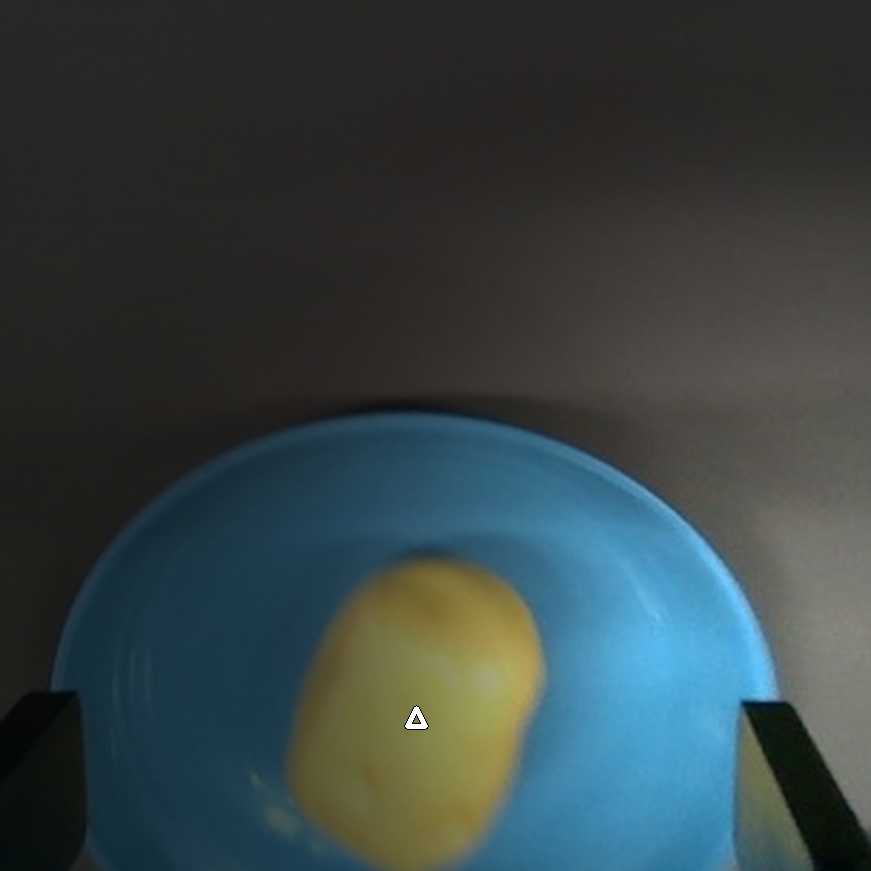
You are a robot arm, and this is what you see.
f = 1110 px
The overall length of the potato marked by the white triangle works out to 0.080 m.
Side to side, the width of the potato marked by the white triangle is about 0.056 m.
